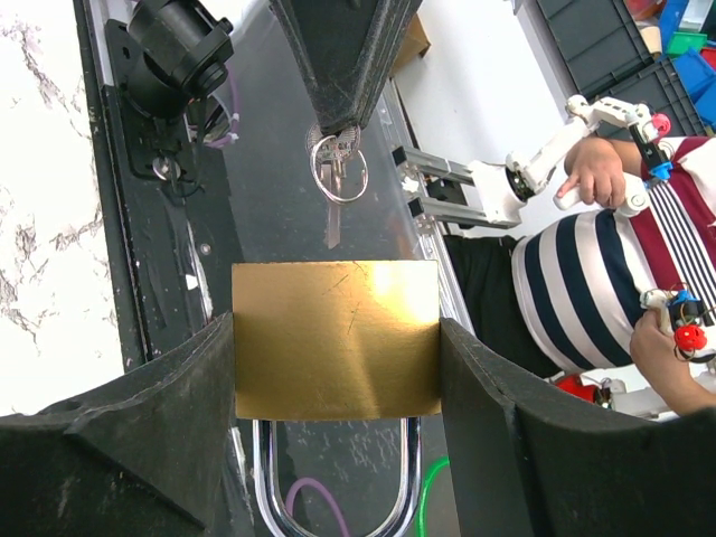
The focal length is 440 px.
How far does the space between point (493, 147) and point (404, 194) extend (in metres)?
1.819

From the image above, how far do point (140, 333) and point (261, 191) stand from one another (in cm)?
24.4

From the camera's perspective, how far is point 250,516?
1.360 feet

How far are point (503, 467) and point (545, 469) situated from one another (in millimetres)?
18

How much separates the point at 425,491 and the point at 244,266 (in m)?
0.548

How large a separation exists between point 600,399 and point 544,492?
0.999 m

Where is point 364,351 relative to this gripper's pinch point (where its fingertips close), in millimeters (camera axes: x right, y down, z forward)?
(7, 5, -15)

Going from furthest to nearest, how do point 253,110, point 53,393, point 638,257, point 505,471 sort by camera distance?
point 638,257
point 253,110
point 53,393
point 505,471

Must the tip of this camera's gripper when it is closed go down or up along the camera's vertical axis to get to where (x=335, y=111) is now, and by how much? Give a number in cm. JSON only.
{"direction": "up", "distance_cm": 6.9}

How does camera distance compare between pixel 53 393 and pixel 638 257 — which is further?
pixel 638 257

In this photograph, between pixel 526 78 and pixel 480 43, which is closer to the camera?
pixel 526 78

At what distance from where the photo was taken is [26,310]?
13.72 inches

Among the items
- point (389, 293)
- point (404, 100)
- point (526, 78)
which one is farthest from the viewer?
point (404, 100)

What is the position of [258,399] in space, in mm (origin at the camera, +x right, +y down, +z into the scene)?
(-32, 39, 135)

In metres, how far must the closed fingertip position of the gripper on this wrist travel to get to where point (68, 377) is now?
0.315

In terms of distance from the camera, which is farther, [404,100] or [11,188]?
[404,100]

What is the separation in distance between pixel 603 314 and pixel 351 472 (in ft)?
2.005

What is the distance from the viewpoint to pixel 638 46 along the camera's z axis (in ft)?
6.251

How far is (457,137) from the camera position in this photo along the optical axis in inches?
101.64

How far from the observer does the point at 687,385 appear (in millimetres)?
769

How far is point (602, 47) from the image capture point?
79.05 inches

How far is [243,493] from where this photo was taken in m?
0.418

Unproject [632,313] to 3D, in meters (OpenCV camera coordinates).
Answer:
(0.520, 0.076, 0.831)

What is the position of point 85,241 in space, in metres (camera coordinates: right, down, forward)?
(-0.253, -0.030, 0.398)

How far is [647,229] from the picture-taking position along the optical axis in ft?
2.632

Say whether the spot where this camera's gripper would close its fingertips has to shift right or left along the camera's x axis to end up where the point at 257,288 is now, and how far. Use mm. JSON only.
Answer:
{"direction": "left", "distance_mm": 26}

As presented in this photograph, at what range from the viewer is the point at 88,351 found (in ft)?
1.213
